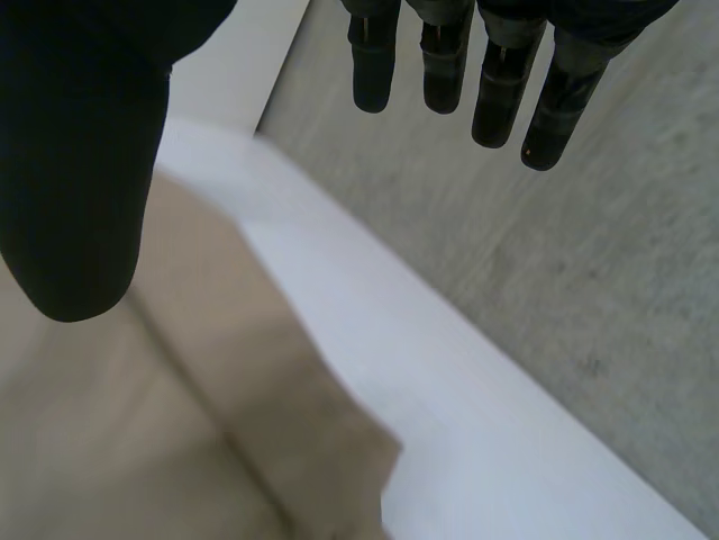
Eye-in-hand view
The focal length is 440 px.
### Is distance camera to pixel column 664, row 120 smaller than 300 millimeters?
no

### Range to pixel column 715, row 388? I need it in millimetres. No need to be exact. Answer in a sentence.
The distance from the camera to pixel column 715, row 388 is 509 millimeters.

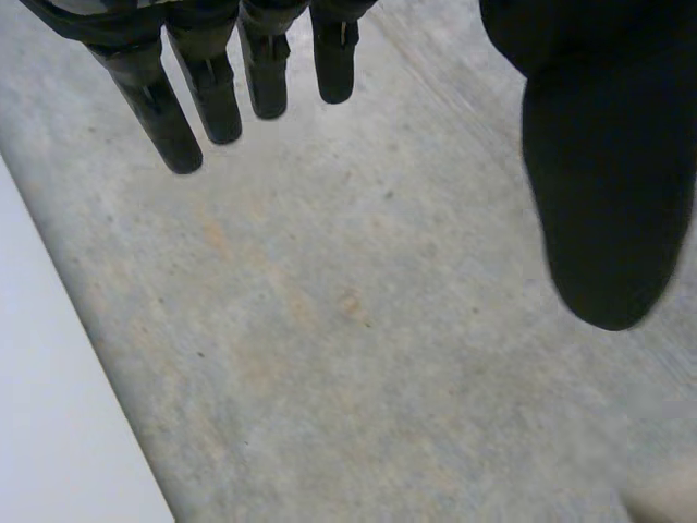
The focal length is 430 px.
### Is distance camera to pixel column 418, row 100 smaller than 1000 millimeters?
yes

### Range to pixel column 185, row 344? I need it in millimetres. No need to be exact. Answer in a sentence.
The distance from the camera to pixel column 185, row 344 is 549 millimeters.

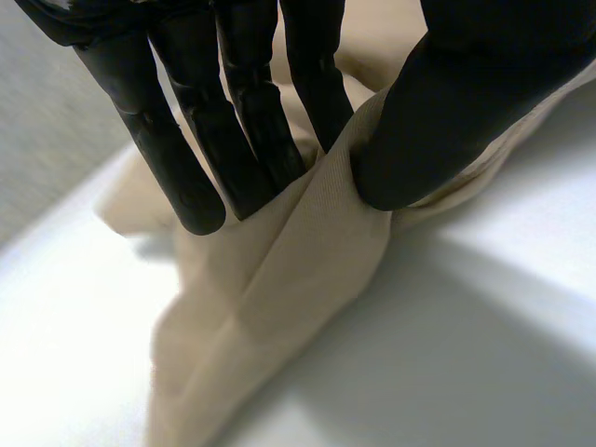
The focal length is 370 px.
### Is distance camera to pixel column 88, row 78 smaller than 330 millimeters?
no

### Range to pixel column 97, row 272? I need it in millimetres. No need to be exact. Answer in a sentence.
The distance from the camera to pixel column 97, row 272 is 463 millimeters.

